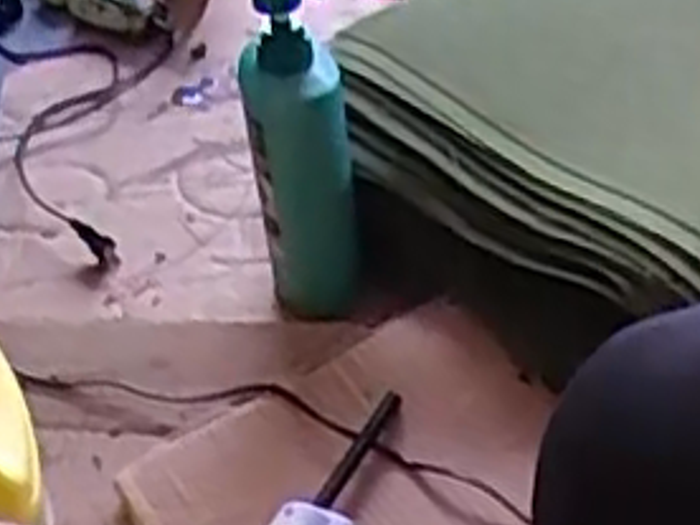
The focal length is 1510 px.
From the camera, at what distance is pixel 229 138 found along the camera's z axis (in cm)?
120.3

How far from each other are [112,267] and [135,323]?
0.09 meters

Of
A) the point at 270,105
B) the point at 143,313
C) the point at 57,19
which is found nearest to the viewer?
the point at 270,105

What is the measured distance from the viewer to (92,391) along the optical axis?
1028mm

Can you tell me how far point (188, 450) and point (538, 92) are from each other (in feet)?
1.06

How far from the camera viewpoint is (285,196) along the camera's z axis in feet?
3.30

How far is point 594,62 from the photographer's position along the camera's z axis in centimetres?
102.3

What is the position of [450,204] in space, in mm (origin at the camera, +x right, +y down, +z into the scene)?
(66, -39, 995)

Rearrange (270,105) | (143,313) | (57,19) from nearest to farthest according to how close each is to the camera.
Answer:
(270,105) → (143,313) → (57,19)

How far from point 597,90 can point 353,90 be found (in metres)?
0.18

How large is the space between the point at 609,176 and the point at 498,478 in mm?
196

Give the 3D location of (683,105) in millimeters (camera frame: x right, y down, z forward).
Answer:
(212, -100, 948)

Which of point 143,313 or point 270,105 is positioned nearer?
point 270,105

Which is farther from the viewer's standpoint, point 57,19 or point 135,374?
point 57,19

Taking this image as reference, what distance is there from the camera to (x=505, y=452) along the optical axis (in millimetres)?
927

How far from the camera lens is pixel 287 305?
3.554 feet

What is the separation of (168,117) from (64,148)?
95 millimetres

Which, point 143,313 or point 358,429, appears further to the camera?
point 143,313

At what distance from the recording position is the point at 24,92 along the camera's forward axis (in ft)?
4.25

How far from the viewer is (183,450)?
96.3 centimetres

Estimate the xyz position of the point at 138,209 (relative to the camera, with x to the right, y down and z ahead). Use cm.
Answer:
(-16.4, -4.1, 117.4)

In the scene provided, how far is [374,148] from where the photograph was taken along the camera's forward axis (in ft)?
3.40

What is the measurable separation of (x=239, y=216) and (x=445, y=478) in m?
0.32
